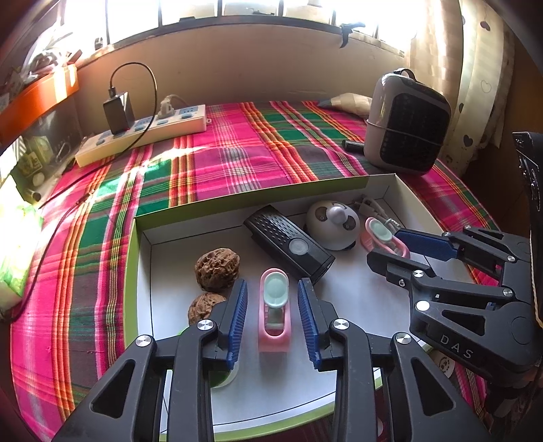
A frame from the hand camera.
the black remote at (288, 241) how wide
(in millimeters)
roughly 28 millimeters

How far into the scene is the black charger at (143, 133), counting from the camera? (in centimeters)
roughly 25.3 centimeters

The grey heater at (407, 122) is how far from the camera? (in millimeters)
roughly 186 millimeters

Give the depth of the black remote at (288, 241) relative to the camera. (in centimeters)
roughly 13.9 centimeters

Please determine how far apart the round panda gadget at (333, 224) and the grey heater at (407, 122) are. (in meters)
roughly 0.172 meters

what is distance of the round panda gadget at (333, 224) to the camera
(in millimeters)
roughly 156 millimeters

